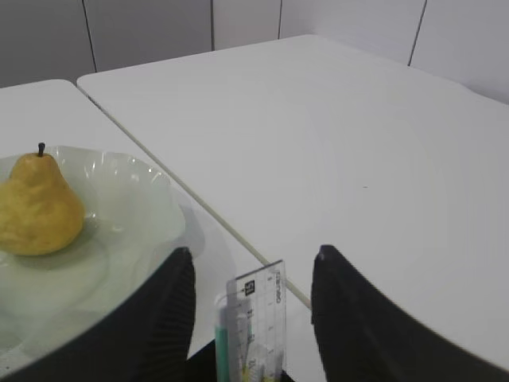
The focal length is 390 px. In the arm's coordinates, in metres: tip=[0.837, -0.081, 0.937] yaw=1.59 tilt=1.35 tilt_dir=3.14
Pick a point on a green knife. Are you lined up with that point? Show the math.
Green knife: at (224, 343)
Where the gripper would land, going straight down: (241, 344)
Error right in the image ≈ -0.006 m
Error up in the image ≈ 0.002 m
Image right, in the arm's axes = (cos(yaw), sin(yaw)) = (cos(1.59), sin(1.59)) = (-0.019, 1.000)
Image up, in the arm's axes = (-sin(yaw), cos(yaw)) = (-1.000, -0.019)
Move = error right · image right + error up · image up = -0.006 · (-0.019, 1.000) + 0.002 · (-1.000, -0.019) = (-0.002, -0.006) m
New position = tip + move = (0.837, -0.081) + (-0.002, -0.006) = (0.835, -0.087) m
Distance to move = √((-0.002)² + (-0.006)²) = 0.006 m
Lined up (within 0.02 m)? 0.006 < 0.02, so yes
